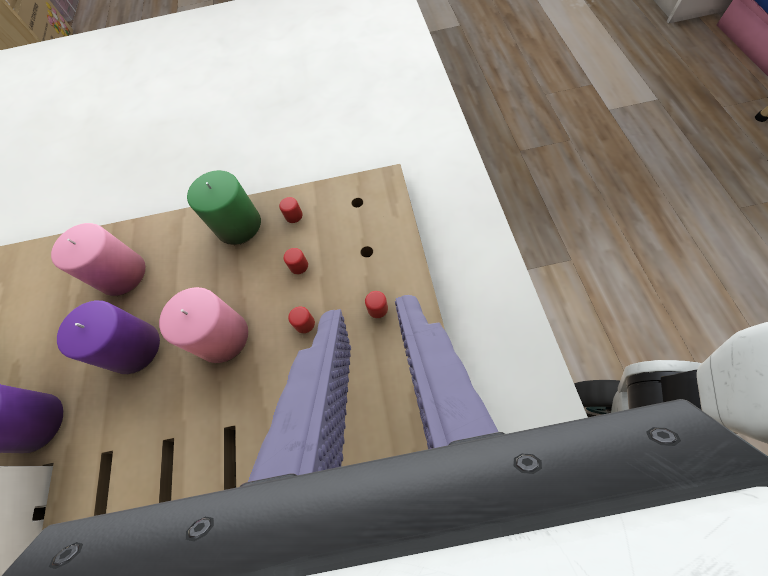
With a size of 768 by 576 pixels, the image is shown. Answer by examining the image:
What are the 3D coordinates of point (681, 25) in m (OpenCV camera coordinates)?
(1.199, -1.058, 1.543)

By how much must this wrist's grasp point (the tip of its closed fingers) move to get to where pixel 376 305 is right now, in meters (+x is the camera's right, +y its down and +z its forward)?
(0.001, -0.008, 0.034)

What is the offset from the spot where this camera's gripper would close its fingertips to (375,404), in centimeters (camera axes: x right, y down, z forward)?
(0.1, 5.1, 2.3)

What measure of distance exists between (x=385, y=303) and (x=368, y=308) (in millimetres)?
11

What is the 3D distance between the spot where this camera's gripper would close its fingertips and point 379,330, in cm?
4.4

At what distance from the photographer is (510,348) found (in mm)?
255

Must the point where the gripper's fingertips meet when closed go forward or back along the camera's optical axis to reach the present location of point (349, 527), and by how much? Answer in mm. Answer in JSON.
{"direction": "back", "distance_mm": 146}

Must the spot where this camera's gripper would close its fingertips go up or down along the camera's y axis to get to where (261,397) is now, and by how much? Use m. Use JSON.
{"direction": "down", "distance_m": 0.049}

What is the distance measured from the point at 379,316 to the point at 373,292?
1.7 centimetres

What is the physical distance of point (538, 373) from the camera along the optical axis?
0.25m

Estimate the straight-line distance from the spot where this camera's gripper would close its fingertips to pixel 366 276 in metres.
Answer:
0.07

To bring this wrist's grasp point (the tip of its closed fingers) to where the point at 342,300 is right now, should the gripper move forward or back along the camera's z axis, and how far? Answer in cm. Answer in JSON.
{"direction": "forward", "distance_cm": 5.4}

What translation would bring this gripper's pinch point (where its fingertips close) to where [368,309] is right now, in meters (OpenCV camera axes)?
(-0.004, -0.005, 0.037)

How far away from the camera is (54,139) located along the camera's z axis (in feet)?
1.26

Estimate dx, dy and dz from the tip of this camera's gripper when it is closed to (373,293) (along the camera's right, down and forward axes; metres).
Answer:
(-0.001, -0.016, 0.038)

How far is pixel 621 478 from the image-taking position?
0.06m

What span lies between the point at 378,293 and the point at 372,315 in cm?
1.6

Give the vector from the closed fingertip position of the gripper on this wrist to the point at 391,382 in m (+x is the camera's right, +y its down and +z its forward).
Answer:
(0.011, 0.039, 0.028)

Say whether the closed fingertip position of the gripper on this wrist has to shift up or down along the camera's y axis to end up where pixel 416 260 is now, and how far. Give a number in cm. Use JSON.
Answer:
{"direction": "up", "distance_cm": 3.9}

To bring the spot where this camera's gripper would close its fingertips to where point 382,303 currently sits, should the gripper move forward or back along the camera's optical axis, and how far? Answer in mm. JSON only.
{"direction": "forward", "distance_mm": 34}
